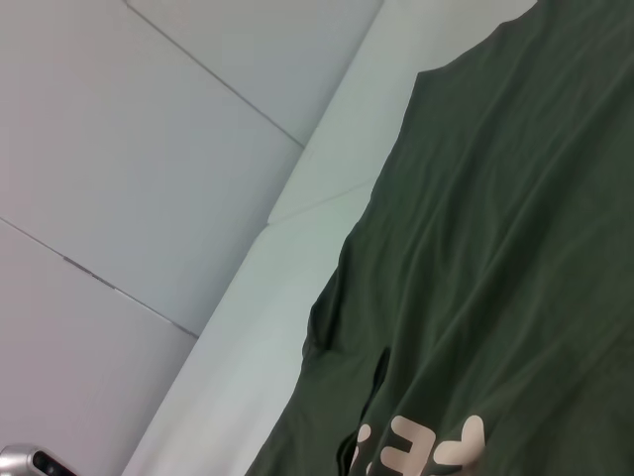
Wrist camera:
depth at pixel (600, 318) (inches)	13
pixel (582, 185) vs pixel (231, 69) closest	pixel (582, 185)
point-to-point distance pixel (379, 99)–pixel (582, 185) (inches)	21
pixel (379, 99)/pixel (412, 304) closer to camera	pixel (412, 304)
